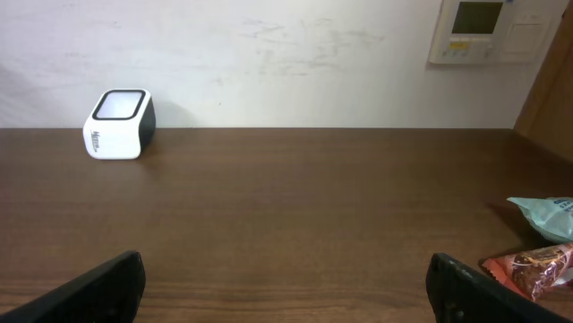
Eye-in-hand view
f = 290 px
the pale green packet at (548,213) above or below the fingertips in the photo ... Above.
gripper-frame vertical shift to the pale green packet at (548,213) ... 12 cm down.
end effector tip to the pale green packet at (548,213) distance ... 38 cm.
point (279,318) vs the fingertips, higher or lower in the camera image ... Lower.
